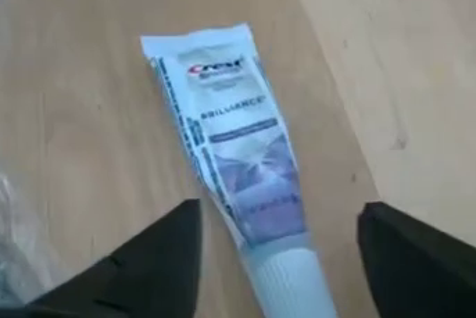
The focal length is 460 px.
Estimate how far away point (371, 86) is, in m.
0.143
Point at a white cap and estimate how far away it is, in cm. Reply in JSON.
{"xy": [286, 277], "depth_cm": 11.4}
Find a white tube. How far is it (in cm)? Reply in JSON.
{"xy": [207, 63], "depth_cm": 14.0}
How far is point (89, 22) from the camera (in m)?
0.166
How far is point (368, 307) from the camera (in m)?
0.114
